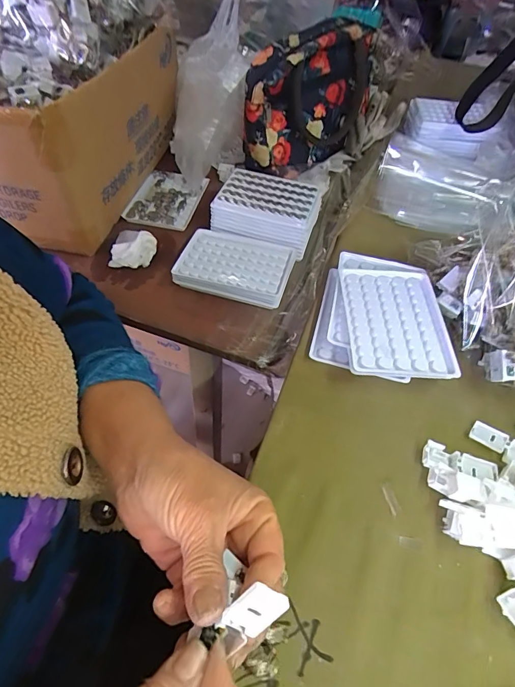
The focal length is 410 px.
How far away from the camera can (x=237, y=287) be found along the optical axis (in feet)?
1.507

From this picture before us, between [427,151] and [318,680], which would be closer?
[318,680]

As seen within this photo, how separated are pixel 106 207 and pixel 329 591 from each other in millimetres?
477

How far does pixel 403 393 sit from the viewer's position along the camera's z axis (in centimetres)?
36.9

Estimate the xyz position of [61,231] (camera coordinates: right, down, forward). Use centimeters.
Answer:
(-23.0, -13.1, 47.9)

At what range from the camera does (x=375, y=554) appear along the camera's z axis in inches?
11.28

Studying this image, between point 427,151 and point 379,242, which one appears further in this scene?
point 427,151

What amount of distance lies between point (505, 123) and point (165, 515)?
25.71 inches

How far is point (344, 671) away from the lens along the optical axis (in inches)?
9.74

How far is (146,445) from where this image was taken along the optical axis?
0.257 m

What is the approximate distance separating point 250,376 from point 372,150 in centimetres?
71.9

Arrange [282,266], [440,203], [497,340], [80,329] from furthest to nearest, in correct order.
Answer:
[440,203] → [282,266] → [497,340] → [80,329]

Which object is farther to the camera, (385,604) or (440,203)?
(440,203)

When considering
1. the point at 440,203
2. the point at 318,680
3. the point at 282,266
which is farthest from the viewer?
the point at 440,203

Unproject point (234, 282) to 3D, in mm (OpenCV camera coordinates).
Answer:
(-26, -70, 465)

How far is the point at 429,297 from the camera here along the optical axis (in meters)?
0.406

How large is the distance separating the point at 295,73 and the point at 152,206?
256mm

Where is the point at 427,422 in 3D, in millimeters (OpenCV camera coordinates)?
(147, 68, 352)

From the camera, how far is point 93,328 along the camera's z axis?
1.134 feet

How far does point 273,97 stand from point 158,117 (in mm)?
180

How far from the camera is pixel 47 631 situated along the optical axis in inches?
12.00

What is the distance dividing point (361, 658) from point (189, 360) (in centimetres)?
44.5

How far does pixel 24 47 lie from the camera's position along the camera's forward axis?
44.7 cm
